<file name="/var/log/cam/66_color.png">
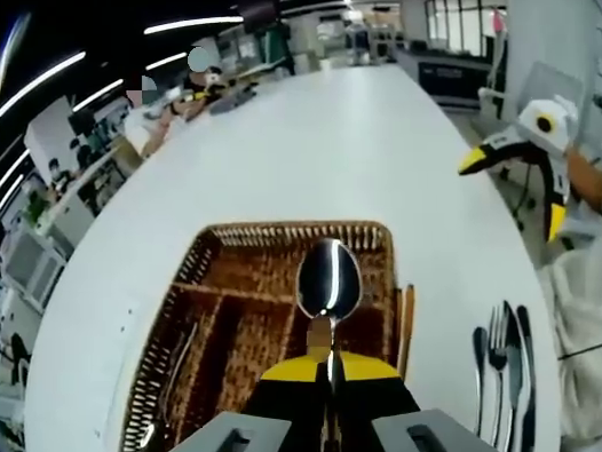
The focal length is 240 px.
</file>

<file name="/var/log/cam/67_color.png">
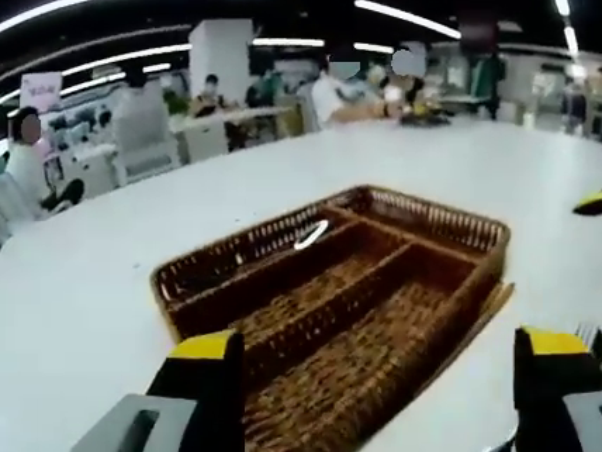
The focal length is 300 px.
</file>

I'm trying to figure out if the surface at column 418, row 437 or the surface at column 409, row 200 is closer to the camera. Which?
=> the surface at column 418, row 437
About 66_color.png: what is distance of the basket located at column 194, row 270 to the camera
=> 30.3 cm
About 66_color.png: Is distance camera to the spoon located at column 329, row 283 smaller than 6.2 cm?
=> no
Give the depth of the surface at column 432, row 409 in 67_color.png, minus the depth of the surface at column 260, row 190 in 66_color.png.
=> -26.6 cm
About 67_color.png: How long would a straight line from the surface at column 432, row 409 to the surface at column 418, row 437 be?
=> 2.7 cm
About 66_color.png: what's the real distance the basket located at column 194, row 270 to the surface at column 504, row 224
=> 44.7 cm
